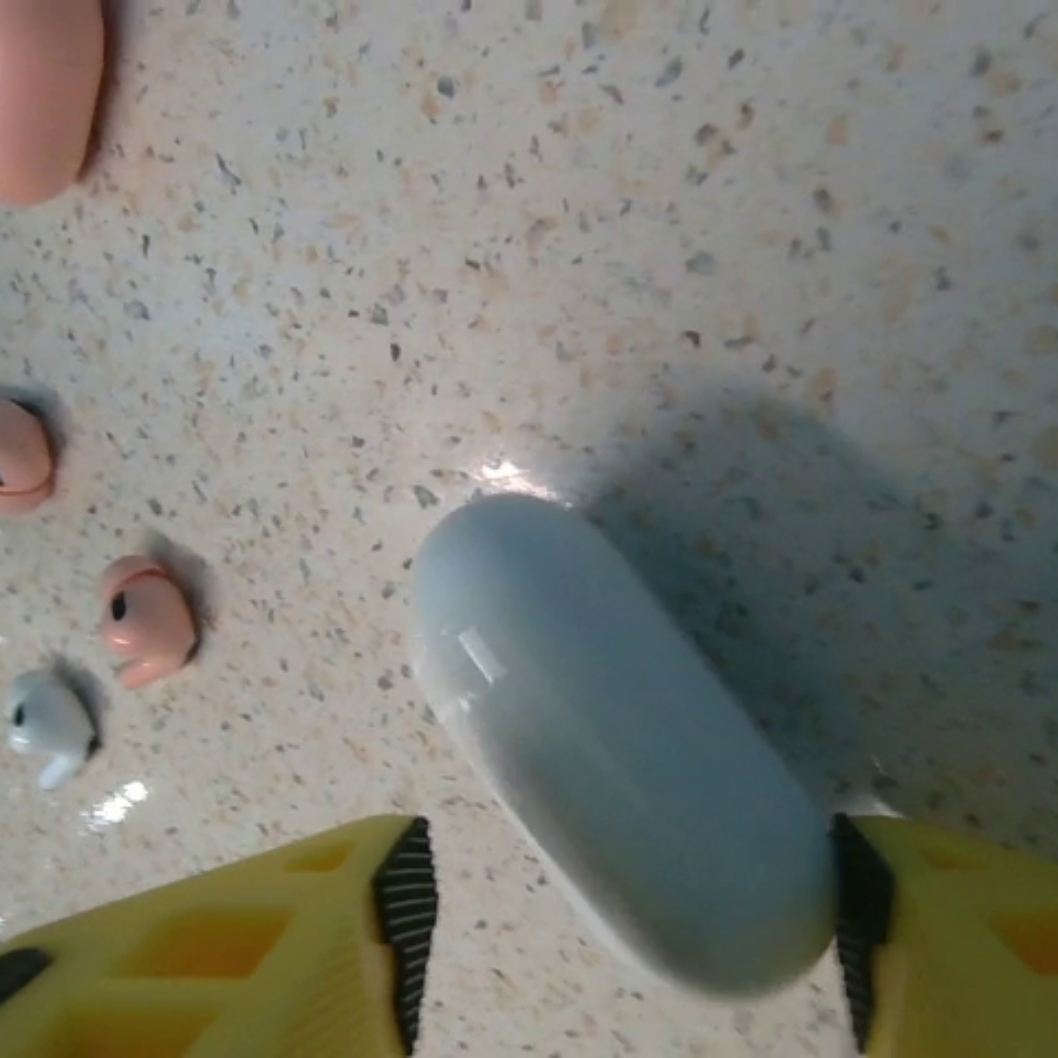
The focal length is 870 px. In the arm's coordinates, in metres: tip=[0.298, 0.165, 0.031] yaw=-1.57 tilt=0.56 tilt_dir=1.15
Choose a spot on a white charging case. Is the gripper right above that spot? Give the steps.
White charging case: at (616, 750)
Where the gripper would land: (631, 858)
Error right in the picture: about 0.002 m
Error up in the picture: about 0.017 m
Picture right, in the arm's axes = (cos(yaw), sin(yaw)) = (cos(-1.57), sin(-1.57)) = (0.001, -1.000)
Picture up, in the arm's axes = (-sin(yaw), cos(yaw)) = (1.000, 0.001)
Move = error right * picture right + error up * picture up = 0.002 * (0.001, -1.000) + 0.017 * (1.000, 0.001) = (0.017, -0.002) m
New position = tip + move = (0.298, 0.165) + (0.017, -0.002) = (0.315, 0.163) m
Distance to move = sqrt(0.017^2 + (-0.002)^2) = 0.017 m
Lined up (within 0.02 m)? 0.017 < 0.02, so yes
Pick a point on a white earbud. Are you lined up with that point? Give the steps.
White earbud: at (49, 721)
Where the gripper would land: (631, 858)
Error right in the picture: about -0.155 m
Error up in the picture: about -0.028 m (measured in the arm's xy plane; from this camera angle, the point appears above the landing spot)
Picture right, in the arm's axes = (cos(yaw), sin(yaw)) = (cos(-1.57), sin(-1.57)) = (0.001, -1.000)
Picture up, in the arm's axes = (-sin(yaw), cos(yaw)) = (1.000, 0.001)
Move = error right * picture right + error up * picture up = -0.155 * (0.001, -1.000) + (-0.028) * (1.000, 0.001) = (-0.028, 0.155) m
New position = tip + move = (0.298, 0.165) + (-0.028, 0.155) = (0.270, 0.320) m
Distance to move = sqrt((-0.028)^2 + 0.155^2) = 0.158 m
Lined up (within 0.02 m)? 0.158 >= 0.02, so no
